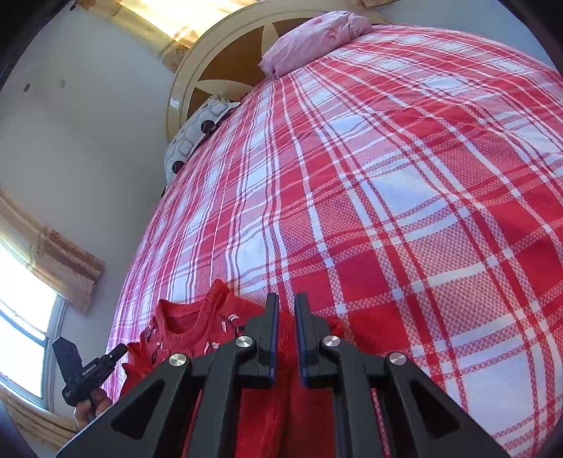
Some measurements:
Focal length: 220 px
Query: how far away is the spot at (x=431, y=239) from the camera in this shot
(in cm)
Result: about 12.0 cm
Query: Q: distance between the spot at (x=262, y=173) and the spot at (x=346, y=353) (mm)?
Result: about 306 mm
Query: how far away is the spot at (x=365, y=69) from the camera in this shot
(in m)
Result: about 0.324 m
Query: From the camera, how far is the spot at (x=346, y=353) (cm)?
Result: about 7.0 cm
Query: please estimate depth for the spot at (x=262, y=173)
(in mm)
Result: about 331 mm
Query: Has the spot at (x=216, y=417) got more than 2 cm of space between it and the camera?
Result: yes
